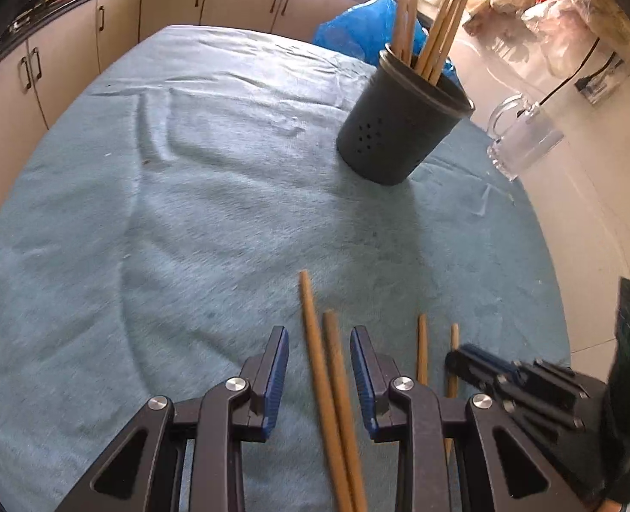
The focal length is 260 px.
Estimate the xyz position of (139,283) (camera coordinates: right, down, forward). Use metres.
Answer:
(-0.095, 0.014, 0.119)

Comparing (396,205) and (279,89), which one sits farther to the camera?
(279,89)

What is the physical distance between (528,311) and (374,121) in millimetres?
276

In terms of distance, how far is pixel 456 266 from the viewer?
0.688ft

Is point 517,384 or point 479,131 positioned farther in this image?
point 479,131

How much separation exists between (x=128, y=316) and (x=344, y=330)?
0.402 feet

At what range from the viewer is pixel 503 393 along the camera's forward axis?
10.4 cm

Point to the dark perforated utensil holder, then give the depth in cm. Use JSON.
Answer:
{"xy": [391, 125], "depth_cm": 16.6}

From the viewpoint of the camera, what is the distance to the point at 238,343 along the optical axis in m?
0.126

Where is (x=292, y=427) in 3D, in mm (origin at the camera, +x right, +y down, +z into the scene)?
(-12, 89, 116)

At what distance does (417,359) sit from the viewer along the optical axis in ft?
0.517

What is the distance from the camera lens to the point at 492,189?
1.030 feet

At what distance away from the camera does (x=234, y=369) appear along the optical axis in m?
0.120

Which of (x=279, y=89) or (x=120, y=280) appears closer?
(x=120, y=280)

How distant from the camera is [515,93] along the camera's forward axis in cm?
48.0

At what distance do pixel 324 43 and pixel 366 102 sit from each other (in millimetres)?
448

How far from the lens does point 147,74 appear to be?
0.186 metres

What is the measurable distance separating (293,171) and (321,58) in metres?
0.258
